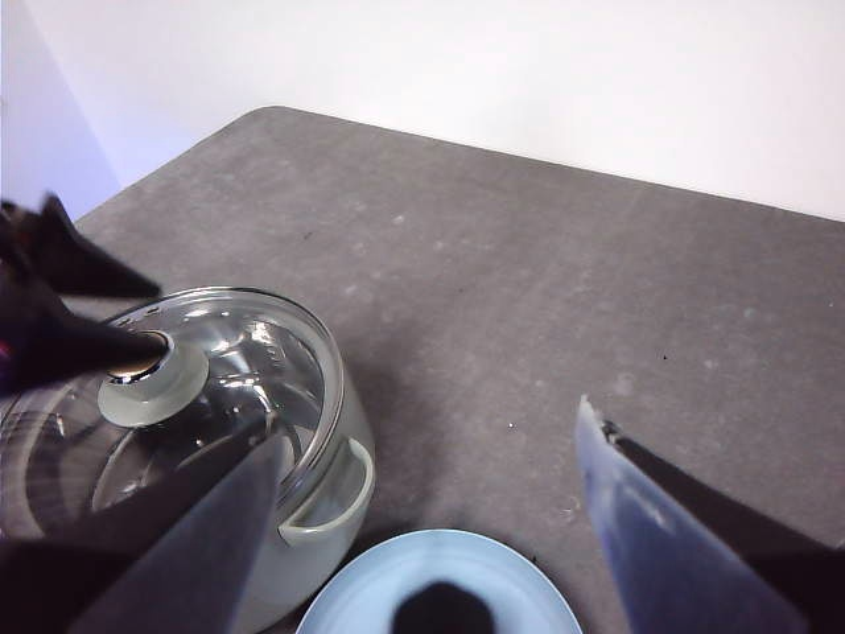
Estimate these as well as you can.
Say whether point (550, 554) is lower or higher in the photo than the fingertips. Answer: lower
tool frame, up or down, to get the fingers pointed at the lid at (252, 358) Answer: down
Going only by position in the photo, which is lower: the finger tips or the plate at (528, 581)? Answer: the plate at (528, 581)
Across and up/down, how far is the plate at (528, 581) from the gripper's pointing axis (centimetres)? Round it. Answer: 7 centimetres right and 26 centimetres down
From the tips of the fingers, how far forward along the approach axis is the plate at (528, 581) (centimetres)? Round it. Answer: 21 centimetres
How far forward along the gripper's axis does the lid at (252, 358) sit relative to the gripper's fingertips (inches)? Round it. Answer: 13 inches
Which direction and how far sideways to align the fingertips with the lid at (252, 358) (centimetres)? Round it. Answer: 15 centimetres left
